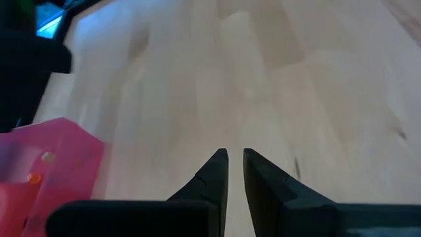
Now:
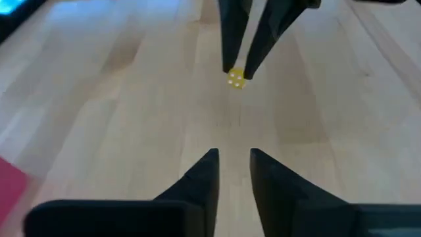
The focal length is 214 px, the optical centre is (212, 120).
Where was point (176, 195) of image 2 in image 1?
on the gripper
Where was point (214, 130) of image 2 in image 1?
[217, 80]
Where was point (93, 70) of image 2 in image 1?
[121, 62]
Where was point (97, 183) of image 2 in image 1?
[143, 135]
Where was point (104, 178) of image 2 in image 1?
[147, 131]
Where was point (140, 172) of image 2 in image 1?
[170, 121]
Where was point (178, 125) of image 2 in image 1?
[190, 83]
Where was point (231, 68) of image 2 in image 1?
moved
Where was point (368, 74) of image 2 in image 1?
out of view
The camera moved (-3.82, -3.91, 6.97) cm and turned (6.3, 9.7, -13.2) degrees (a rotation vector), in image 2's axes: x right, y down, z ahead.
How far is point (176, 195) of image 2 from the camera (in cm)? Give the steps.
In image 1: it moves with the camera, so can't triangulate
Estimated depth: about 6.2 cm
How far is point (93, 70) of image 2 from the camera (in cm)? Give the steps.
In image 1: (121, 62)
Lens distortion: small
Corrected for the turn = (121, 62) rotated by (-6.3, -9.7, 13.2) degrees = (93, 58)
Disparity in y = 58 - 70 = -12 px
Pixels from centre = 58 - 120 = -62 px
Depth = (focal length * move down - pixels from centre * move ahead) / disparity = (214 * (-3.91) - (-62) * 6.97) / (-12) = (-836.74 - (-432.14)) / (-12) = -404.6 / (-12) = 33.7 cm
